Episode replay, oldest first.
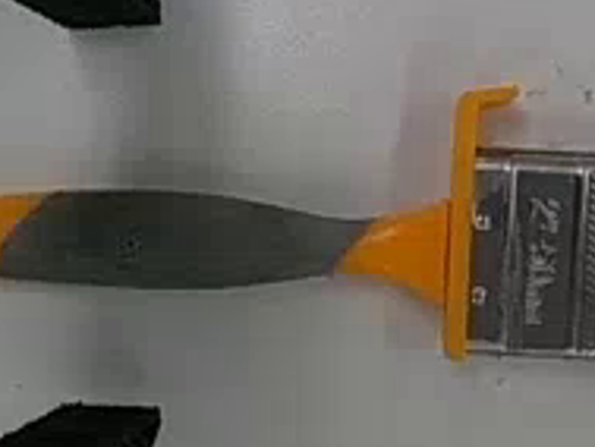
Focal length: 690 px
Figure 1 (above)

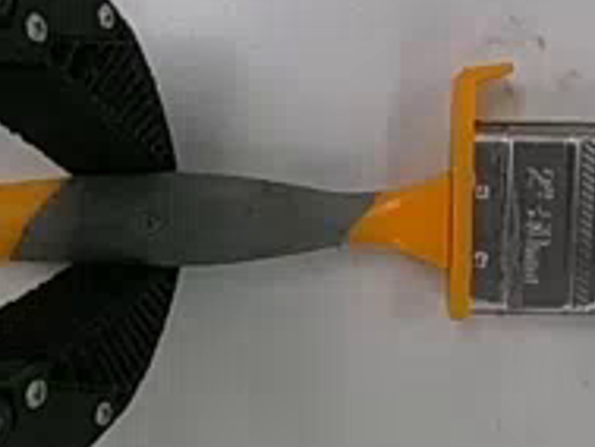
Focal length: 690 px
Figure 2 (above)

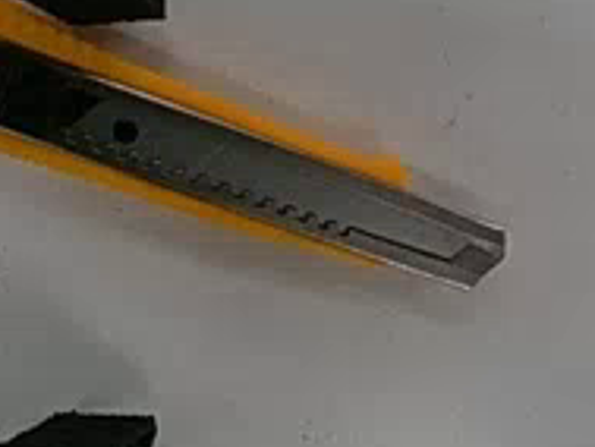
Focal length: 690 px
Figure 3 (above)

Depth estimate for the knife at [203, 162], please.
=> Approximately 16.7 centimetres
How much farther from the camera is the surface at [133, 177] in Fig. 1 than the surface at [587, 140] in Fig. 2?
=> 2.4 centimetres
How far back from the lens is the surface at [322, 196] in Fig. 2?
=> Approximately 17.2 centimetres
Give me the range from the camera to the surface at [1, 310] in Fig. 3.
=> Approximately 18.5 centimetres
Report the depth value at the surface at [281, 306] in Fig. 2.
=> Approximately 19.3 centimetres
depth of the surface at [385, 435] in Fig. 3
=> Approximately 19.3 centimetres
